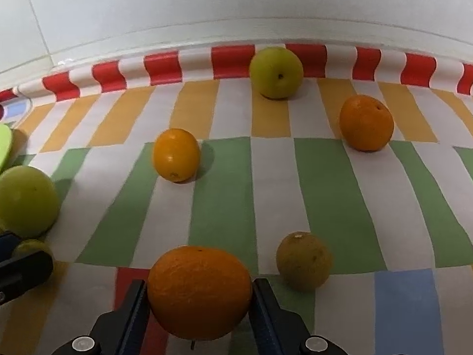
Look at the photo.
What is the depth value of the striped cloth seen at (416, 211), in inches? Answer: approximately 6.1in
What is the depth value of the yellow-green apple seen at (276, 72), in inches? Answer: approximately 9.2in
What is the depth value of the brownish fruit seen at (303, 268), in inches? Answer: approximately 5.0in
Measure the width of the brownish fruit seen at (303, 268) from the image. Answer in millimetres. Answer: approximately 25mm
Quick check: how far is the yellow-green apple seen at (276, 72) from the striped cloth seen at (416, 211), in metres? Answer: approximately 0.158m
